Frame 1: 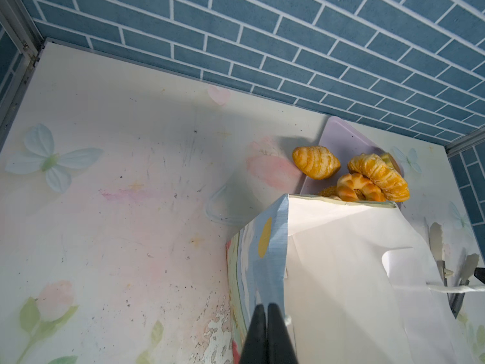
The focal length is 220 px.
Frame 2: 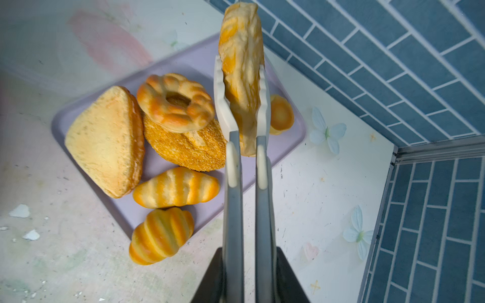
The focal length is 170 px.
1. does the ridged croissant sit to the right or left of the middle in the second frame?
Left.
